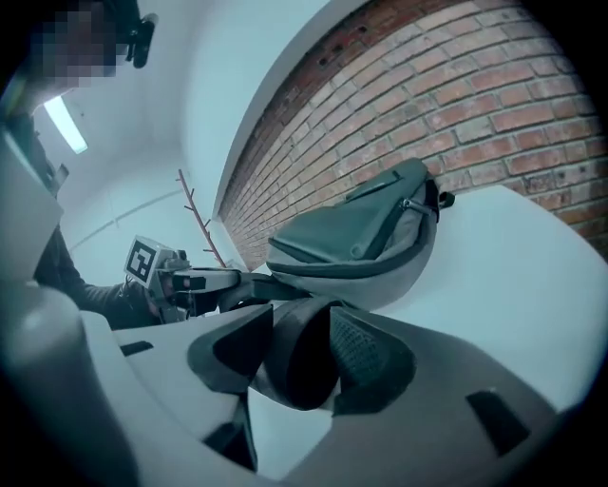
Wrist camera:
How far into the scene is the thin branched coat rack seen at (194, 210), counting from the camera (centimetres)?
104.8 centimetres
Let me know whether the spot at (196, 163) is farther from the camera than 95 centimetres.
yes
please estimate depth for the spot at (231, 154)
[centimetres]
82.3 centimetres
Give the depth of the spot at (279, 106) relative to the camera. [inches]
21.7 inches
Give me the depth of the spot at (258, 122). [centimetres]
69.0 centimetres
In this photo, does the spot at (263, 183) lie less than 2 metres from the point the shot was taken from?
yes
